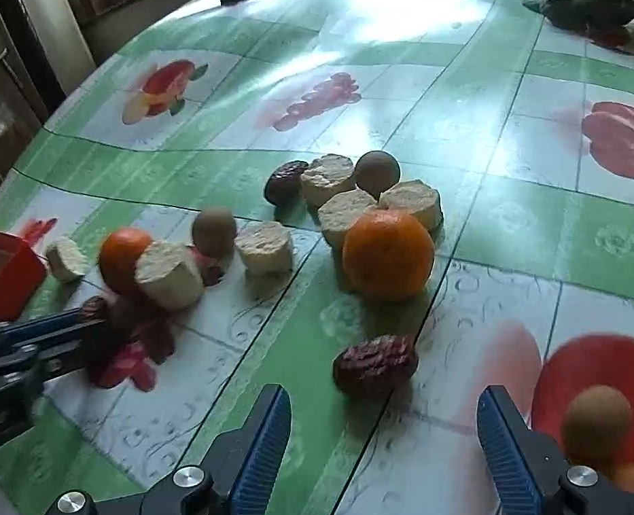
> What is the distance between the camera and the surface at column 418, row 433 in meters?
0.123
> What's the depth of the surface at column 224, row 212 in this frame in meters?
0.202
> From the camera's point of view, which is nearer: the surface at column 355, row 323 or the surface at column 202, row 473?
surface at column 202, row 473
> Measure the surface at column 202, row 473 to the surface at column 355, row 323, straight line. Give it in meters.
0.095
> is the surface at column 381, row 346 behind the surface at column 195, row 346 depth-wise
nope
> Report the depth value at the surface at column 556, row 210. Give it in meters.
0.169
